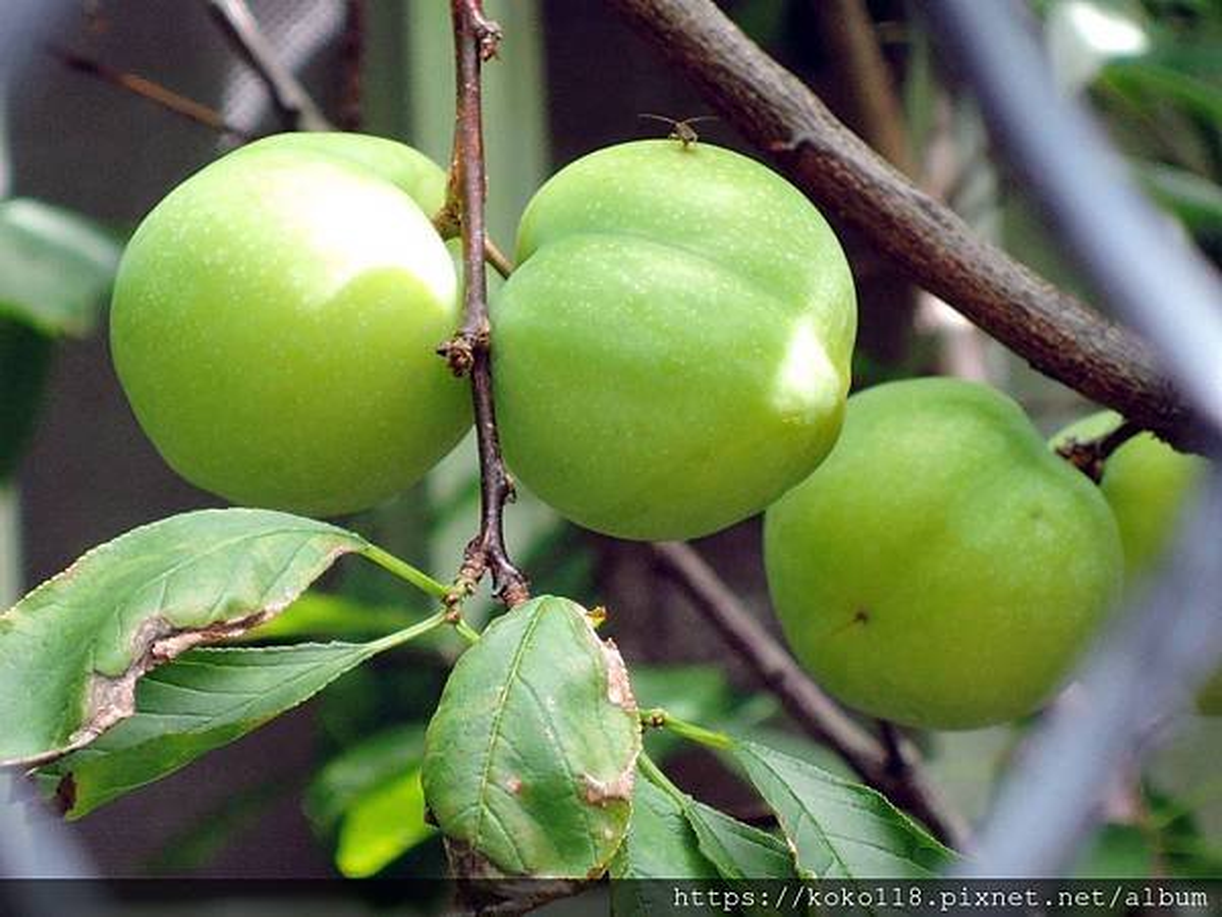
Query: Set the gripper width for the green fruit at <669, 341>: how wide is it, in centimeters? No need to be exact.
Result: The green fruit at <669, 341>: about 5 cm.
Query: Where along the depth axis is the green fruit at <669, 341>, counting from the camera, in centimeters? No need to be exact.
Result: Estimated at 32 cm.
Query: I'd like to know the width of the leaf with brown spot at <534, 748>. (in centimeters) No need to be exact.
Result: Around 2 cm, I'd say.
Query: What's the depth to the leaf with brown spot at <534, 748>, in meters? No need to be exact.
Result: Roughly 0.28 m from the viewpoint.
